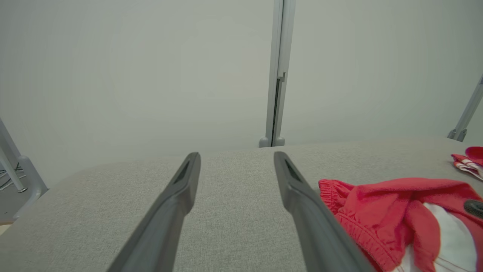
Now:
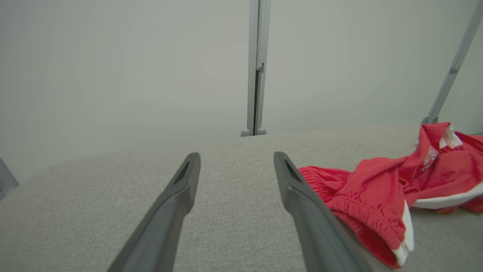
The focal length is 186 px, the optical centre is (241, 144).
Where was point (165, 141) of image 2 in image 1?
[185, 147]
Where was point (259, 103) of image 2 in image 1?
[278, 112]
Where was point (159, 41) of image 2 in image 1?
[183, 51]
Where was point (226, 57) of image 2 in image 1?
[247, 66]
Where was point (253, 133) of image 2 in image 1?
[272, 143]
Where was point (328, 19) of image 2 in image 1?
[352, 29]
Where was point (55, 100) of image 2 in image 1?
[83, 106]
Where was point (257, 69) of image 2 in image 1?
[278, 78]
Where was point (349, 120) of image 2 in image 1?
[371, 130]
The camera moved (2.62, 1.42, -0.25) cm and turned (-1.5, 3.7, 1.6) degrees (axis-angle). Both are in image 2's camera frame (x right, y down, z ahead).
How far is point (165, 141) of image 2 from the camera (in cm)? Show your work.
In image 1: (185, 147)
Lens distortion: small
Corrected for the turn = (185, 147) rotated by (1.5, -3.7, -1.6) degrees = (172, 144)
Shift in x = 172 − 165 = 7 px, too small to triangulate
Depth by eye ≈ 75.6 cm
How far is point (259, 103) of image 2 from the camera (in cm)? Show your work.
In image 1: (278, 112)
Lens distortion: small
Corrected for the turn = (278, 112) rotated by (1.5, -3.7, -1.6) degrees = (265, 106)
Shift in x = 265 − 259 = 6 px, too small to triangulate
Depth by eye ≈ 77.2 cm
